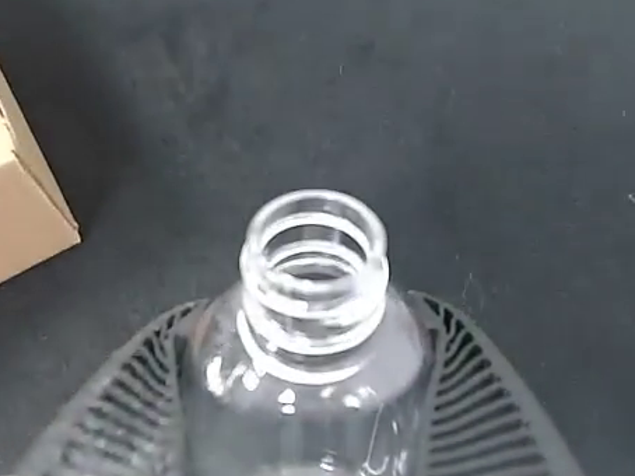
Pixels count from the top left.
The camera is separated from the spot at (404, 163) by 8.6 inches.
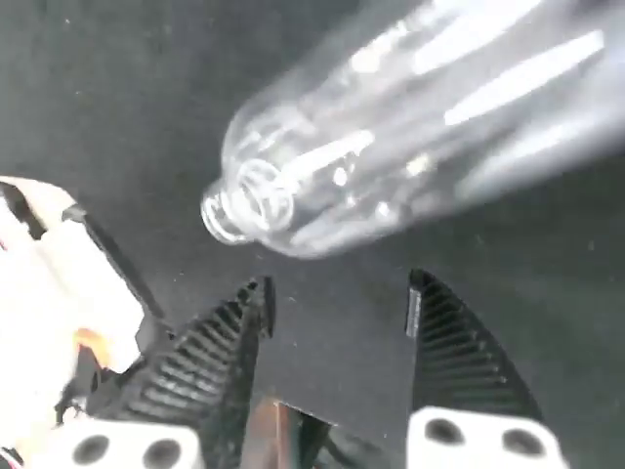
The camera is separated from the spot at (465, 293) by 5.4 inches.
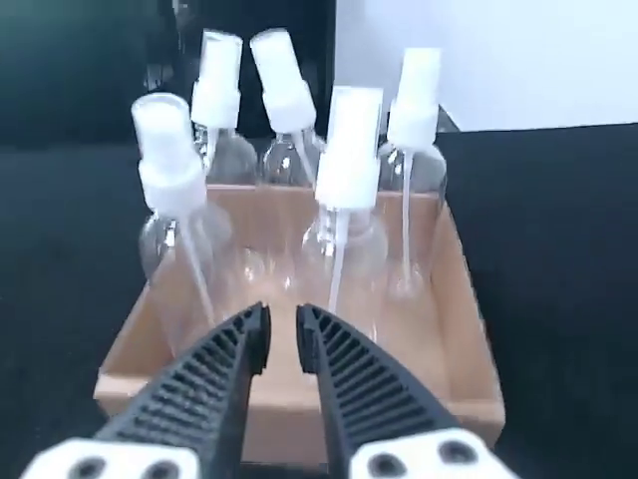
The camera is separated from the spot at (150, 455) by 2.7 inches.
